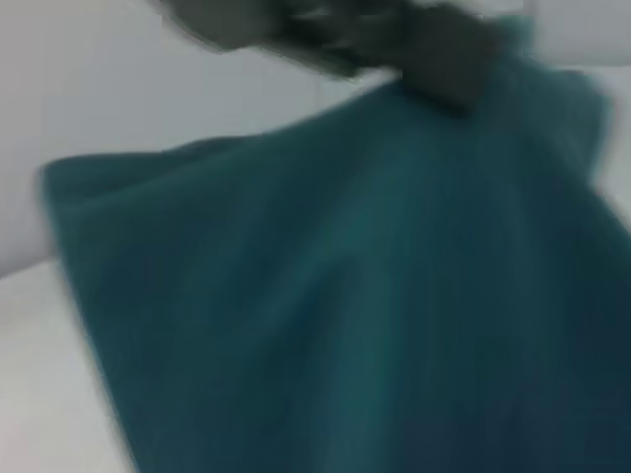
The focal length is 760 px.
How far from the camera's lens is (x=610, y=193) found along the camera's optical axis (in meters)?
0.57

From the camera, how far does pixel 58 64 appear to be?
0.63m

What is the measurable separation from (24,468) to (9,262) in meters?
0.31

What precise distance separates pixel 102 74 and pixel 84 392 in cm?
33.0

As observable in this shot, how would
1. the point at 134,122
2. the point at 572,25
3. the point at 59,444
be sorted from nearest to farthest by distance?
the point at 59,444 < the point at 134,122 < the point at 572,25

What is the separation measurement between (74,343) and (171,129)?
28.7cm

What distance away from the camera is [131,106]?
0.68 meters

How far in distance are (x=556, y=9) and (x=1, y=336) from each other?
2.658ft

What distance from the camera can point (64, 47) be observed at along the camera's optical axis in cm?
63.1

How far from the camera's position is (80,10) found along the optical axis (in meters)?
0.63

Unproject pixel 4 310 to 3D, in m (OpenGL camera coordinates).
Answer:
(-0.217, -0.052, -0.540)

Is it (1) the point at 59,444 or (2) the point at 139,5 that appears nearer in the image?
(1) the point at 59,444

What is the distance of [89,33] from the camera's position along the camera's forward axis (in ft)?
2.10

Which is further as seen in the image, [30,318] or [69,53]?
[69,53]

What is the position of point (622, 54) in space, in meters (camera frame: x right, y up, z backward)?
(0.386, 0.229, -0.955)

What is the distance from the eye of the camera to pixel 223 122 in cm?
74.6

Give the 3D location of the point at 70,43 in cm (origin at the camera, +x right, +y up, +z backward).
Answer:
(-20.1, 15.9, -63.3)

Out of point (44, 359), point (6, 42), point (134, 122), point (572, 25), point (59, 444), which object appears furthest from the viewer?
point (572, 25)

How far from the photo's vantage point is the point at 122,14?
65.6 centimetres

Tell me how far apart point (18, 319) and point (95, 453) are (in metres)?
0.19

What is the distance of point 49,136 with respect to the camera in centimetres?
63.9

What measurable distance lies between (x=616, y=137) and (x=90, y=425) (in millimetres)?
527

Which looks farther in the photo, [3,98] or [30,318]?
[3,98]
